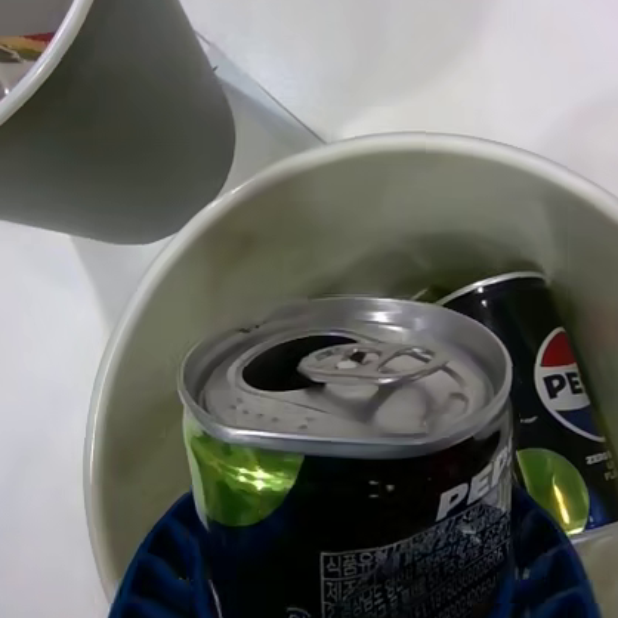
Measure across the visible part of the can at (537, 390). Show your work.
Real span ≈ 10.2 cm
Edges: (486, 280), (604, 532)
Span in the image = sqrt((604 - 486)^2 + (532 - 280)^2) = 278 px
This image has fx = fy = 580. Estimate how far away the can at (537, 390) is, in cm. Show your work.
Depth = focal length * real span / span in the image = 580 * 10.2 / 278 = 21.3 cm
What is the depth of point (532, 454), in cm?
21.5
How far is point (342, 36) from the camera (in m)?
0.43
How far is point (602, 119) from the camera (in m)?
0.40
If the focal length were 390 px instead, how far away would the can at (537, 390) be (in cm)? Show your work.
Depth = focal length * real span / span in the image = 390 * 10.2 / 278 = 14.3 cm
